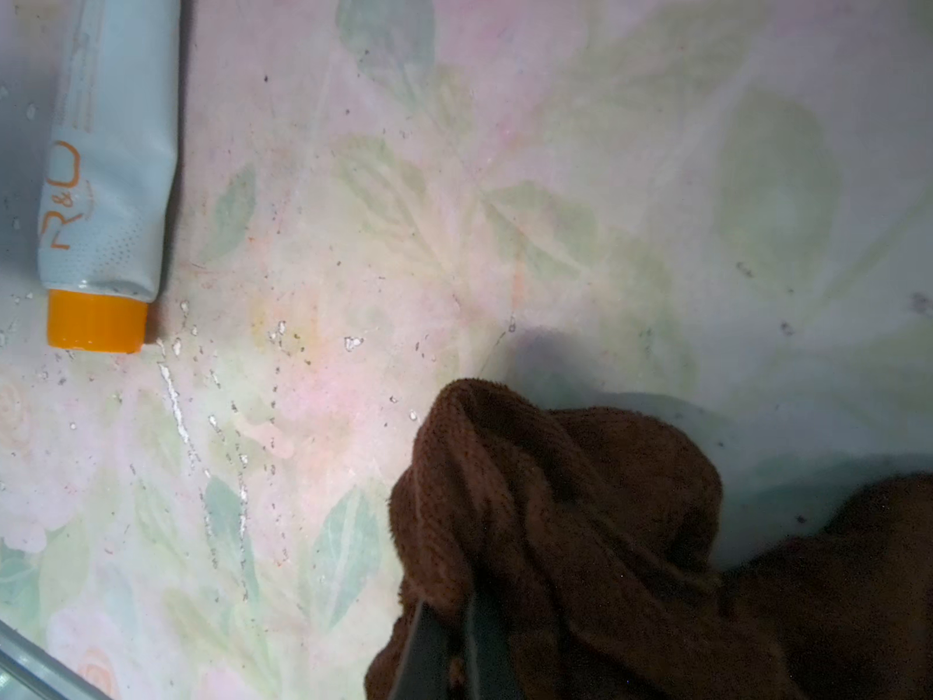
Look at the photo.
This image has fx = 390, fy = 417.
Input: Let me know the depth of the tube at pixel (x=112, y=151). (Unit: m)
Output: Maybe 0.146m.
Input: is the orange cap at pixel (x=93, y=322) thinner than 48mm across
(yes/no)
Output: Yes
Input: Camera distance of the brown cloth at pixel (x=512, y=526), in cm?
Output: The depth is 8.0cm.
